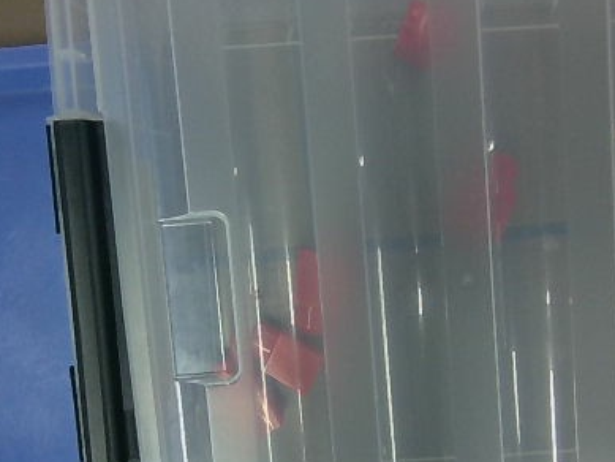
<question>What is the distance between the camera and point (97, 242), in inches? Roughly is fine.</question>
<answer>14 in</answer>
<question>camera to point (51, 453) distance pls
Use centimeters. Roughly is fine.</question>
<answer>53 cm</answer>
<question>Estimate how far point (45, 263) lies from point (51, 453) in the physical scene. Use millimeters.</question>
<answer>140 mm</answer>
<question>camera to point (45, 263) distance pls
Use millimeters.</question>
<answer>519 mm</answer>
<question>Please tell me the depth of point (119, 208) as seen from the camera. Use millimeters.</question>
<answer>351 mm</answer>
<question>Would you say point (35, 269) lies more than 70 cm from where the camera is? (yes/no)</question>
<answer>no</answer>
